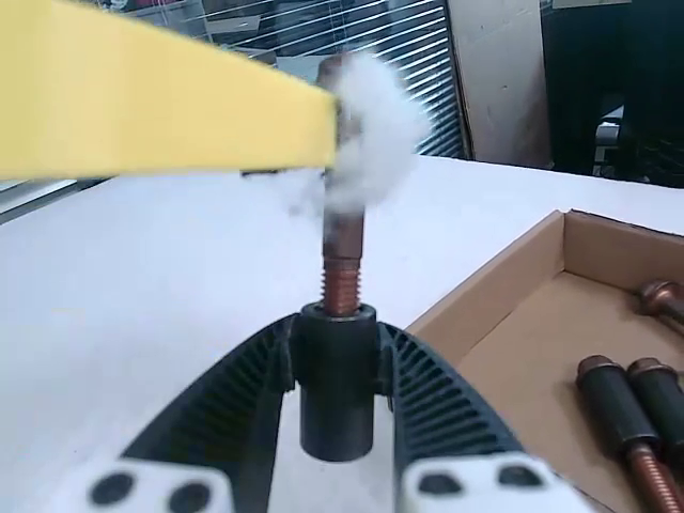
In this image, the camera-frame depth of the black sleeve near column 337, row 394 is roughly 0.119 metres.
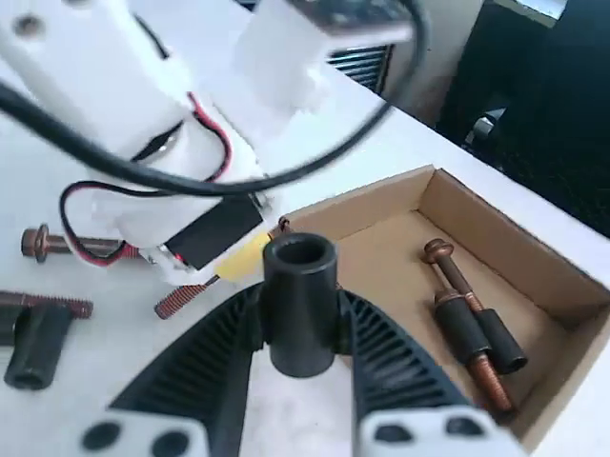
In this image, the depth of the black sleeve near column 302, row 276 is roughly 0.109 metres.
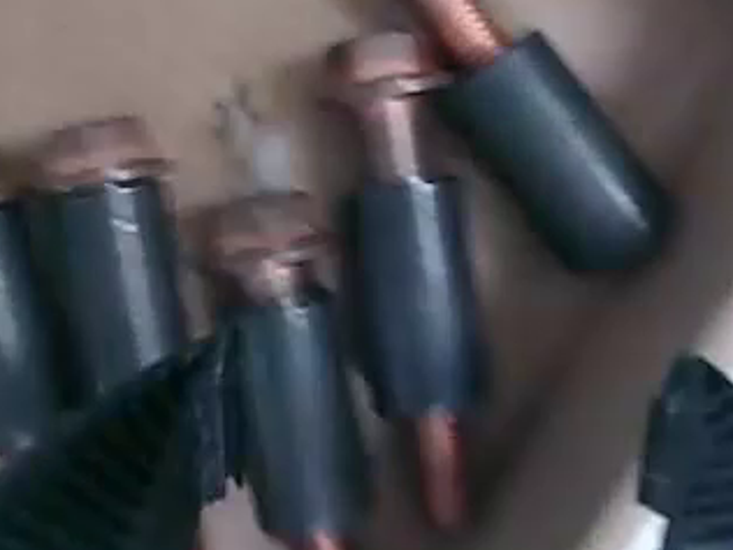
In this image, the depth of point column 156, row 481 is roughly 0.107 metres.
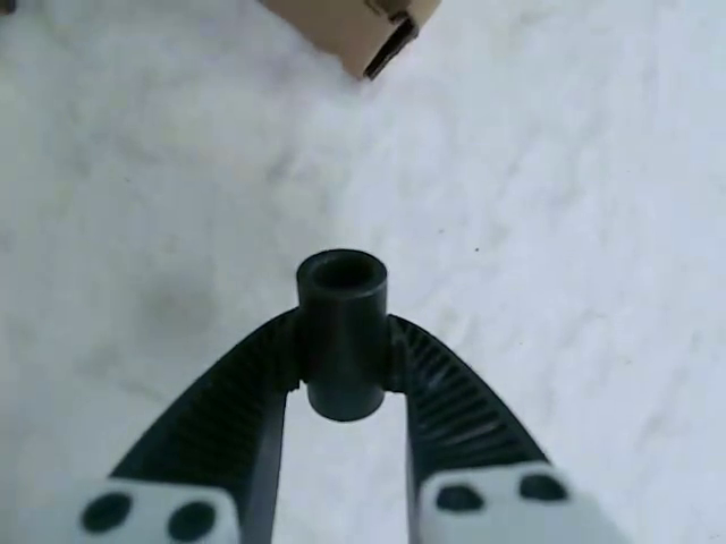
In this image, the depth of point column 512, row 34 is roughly 0.185 metres.
